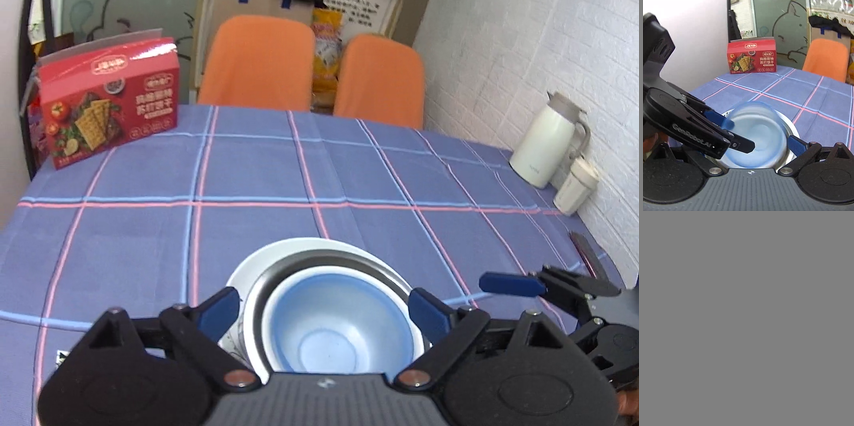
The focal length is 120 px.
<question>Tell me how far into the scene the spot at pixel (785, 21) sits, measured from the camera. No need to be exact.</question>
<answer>123 cm</answer>
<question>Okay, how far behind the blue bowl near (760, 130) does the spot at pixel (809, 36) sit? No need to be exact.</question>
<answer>94 cm</answer>
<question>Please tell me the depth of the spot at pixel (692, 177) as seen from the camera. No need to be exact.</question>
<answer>5 cm</answer>
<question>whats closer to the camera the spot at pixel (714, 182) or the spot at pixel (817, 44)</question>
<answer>The spot at pixel (714, 182)</answer>
